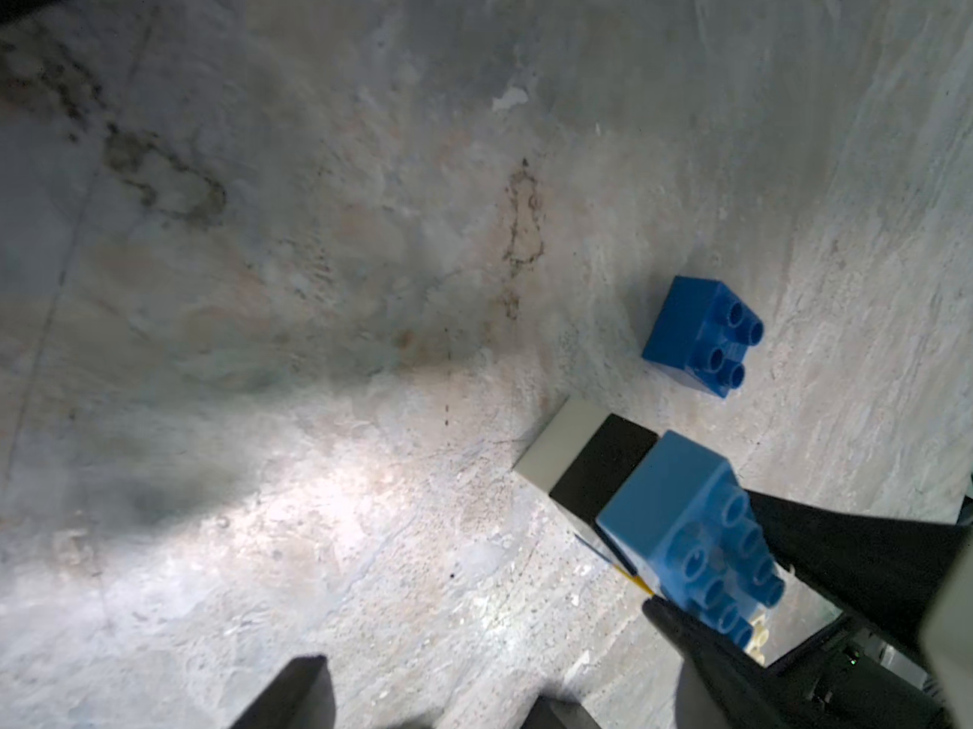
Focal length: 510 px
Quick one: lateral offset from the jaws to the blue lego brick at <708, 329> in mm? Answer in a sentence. The left/right displacement of the blue lego brick at <708, 329> relative to the tool tip is 71 mm right.
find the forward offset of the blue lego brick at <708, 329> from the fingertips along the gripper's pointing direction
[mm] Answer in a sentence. The forward distance from the fingertips along the gripper's pointing direction to the blue lego brick at <708, 329> is 102 mm.
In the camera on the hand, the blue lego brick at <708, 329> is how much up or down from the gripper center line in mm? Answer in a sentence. Viewed through the wrist-mounted camera, the blue lego brick at <708, 329> is displaced vertically from the gripper's boresight by 27 mm up.
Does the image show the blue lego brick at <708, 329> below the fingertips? No.
